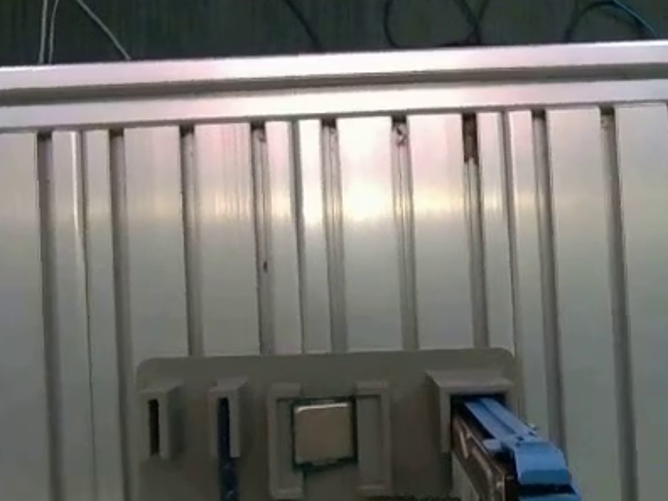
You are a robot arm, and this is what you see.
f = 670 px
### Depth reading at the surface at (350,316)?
37.6 cm

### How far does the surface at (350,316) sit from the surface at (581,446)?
15.0 cm

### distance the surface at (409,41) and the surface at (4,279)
99.6 cm

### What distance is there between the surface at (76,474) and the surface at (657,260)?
34.9 cm

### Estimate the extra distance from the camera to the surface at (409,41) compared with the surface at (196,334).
85.5 cm

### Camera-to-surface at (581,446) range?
36.6 cm

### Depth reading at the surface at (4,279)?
38.5 cm

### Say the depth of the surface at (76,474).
37.6 cm

